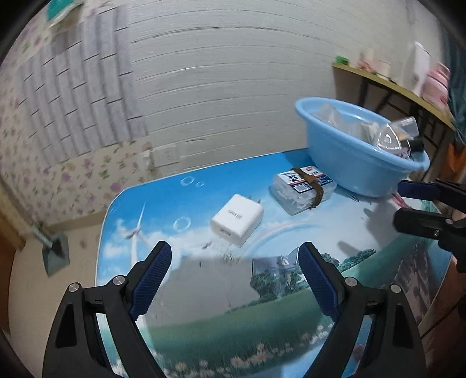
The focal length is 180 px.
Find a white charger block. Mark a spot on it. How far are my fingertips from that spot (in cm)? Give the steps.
Where the fingertips would meet: pixel (233, 240), depth ~ 13.1 cm
White charger block: pixel (238, 218), depth ~ 17.8 cm
Forward = object depth - fingertip depth = 17.8 - 13.1 = 4.7 cm
Right of the fingertips ~ 0.5 cm
Down from the fingertips ~ -1.1 cm
Distance = sqrt(forward**2 + right**2 + down**2) = sqrt(4.7**2 + 0.5**2 + (-1.1)**2) = 4.9 cm
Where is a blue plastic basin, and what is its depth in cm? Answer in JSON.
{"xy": [364, 169], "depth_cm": 17.7}
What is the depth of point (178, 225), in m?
0.204
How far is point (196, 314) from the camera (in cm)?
13.0
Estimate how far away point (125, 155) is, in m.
0.679
